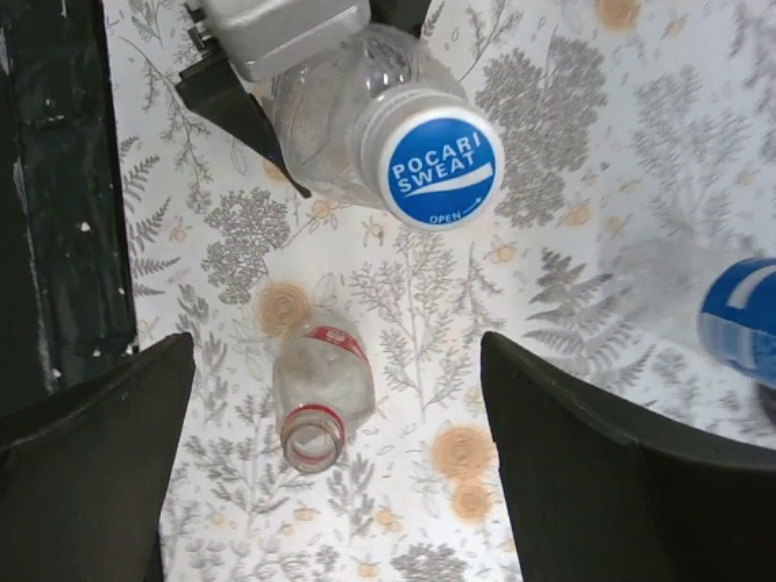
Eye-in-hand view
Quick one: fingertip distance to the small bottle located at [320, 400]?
Estimated at 118 millimetres.
